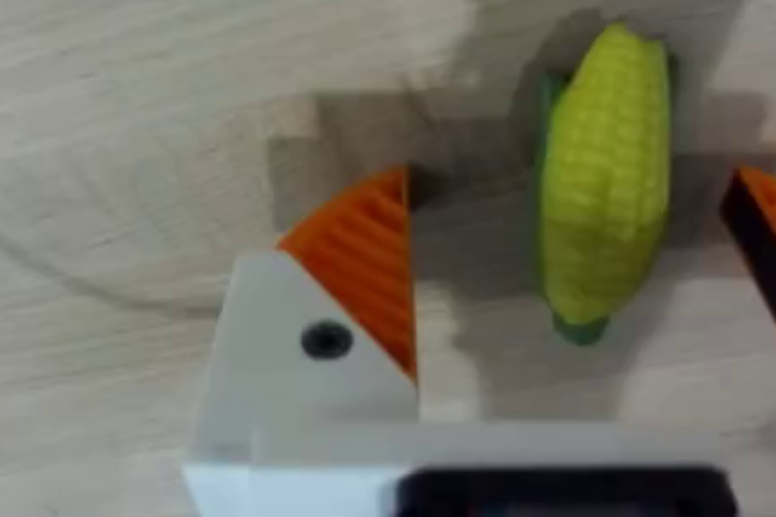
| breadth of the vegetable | 1.3 inches. |
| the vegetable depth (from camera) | 6.5 inches. |
